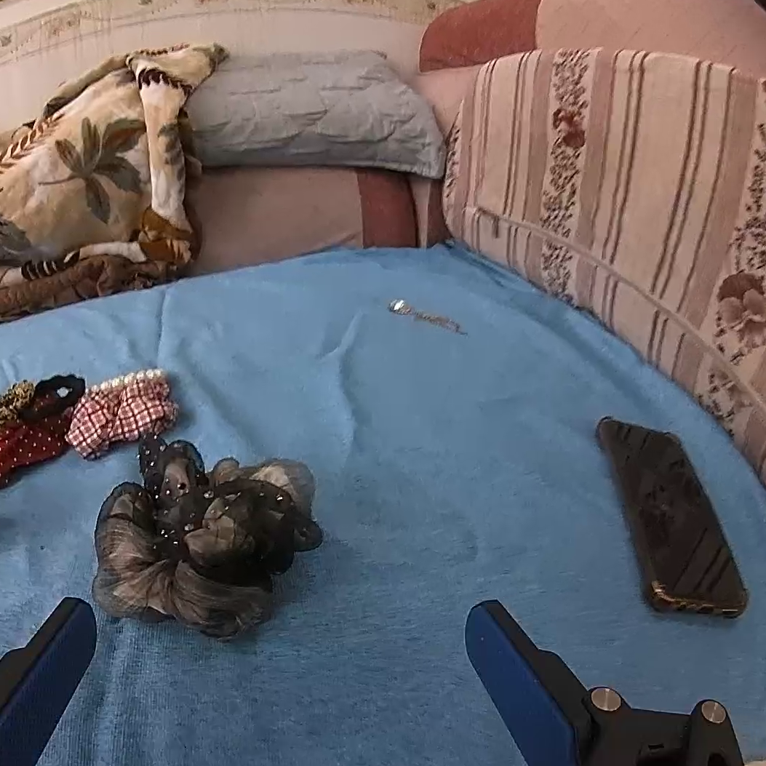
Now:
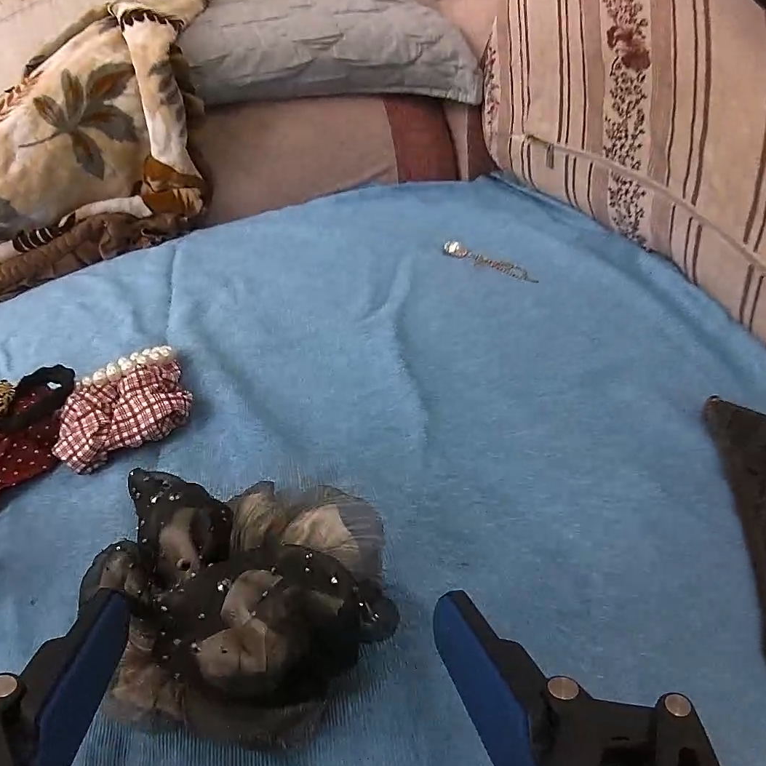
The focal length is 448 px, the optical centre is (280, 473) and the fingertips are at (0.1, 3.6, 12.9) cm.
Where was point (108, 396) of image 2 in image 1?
[113, 400]
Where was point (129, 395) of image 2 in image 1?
[131, 400]
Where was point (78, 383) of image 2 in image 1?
[88, 389]
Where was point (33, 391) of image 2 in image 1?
[47, 394]
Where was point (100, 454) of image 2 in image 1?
[104, 443]
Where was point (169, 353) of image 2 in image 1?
[161, 374]
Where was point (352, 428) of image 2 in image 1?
[300, 433]
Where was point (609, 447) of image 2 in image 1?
[506, 451]
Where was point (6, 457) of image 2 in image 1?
[23, 441]
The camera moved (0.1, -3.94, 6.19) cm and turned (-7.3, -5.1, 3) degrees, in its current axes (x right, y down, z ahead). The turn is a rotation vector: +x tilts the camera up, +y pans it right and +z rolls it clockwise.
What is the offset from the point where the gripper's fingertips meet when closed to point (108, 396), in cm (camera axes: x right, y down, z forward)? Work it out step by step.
Same point in image 1: (113, 400)
Lens distortion: small
Without the rotation = (113, 400) rotated by (7.3, 5.1, -3) degrees = (148, 351)
Shift in y = 351 - 396 = -45 px
Pixels from centre = 351 - 473 = -122 px
Depth = (focal length · move down - pixels from centre · move ahead) / shift = (448 · (-3.94) - (-122) · 6.19) / (-45) = (-1765.12 - (-755.18)) / (-45) = -1009.94 / (-45) = 22.4 cm
Right of the camera ≈ -9.2 cm
Down from the camera ≈ -4.1 cm
Offset = (right, down, depth) - fingertips = (-9.2, -4.1, 22.4) - (0.1, 3.6, 12.9) = (-9.3, -7.7, 9.5) cm
Between the fingers? no
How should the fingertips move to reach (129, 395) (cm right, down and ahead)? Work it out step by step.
Same point in image 1: (131, 400)
Lens distortion: small
Without the rotation = (131, 400) rotated by (7.3, 5.1, -3) degrees = (166, 350)
Shift in y = 350 - 395 = -45 px
Pixels from centre = 350 - 473 = -123 px
Depth = (focal length · move down - pixels from centre · move ahead) / shift = (448 · (-3.94) - (-123) · 6.19) / (-45) = (-1765.12 - (-761.37)) / (-45) = -1003.75 / (-45) = 22.3 cm
Right of the camera ≈ -7.9 cm
Down from the camera ≈ -4.1 cm
Offset = (right, down, depth) - fingertips = (-7.9, -4.1, 22.3) - (0.1, 3.6, 12.9) = (-8.0, -7.7, 9.4) cm
Between the fingers? no
